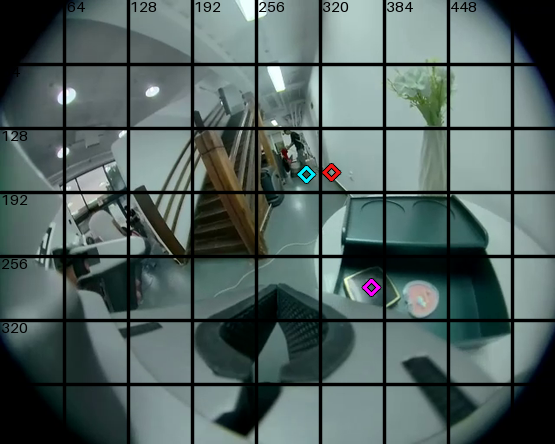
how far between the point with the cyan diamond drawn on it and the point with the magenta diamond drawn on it Roughly 396cm
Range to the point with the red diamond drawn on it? Roughly 265cm
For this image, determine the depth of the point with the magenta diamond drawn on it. Roughly 15cm
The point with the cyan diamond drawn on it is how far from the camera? Roughly 376cm
